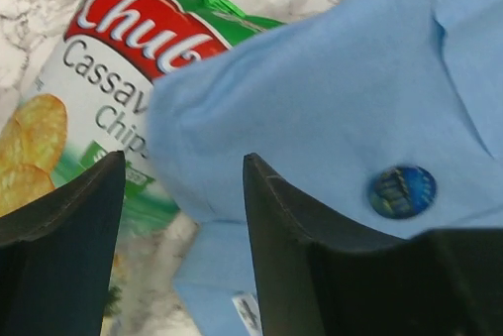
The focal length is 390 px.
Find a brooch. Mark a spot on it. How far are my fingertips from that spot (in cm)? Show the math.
Where the fingertips would meet: pixel (183, 161), depth ≈ 14.9 cm
Brooch: pixel (401, 191), depth ≈ 25.8 cm
Ahead = object depth - fingertip depth = 25.8 - 14.9 = 10.9 cm
Right of the fingertips ≈ 14.2 cm
Down from the fingertips ≈ 3.4 cm
Total distance = √(ahead² + right² + down²) = √(10.9² + 14.2² + 3.4²) = 18.2 cm
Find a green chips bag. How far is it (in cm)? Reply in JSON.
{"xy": [98, 79], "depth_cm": 22.9}
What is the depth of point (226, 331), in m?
0.291
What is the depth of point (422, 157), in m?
0.254
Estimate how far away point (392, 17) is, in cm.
21.6
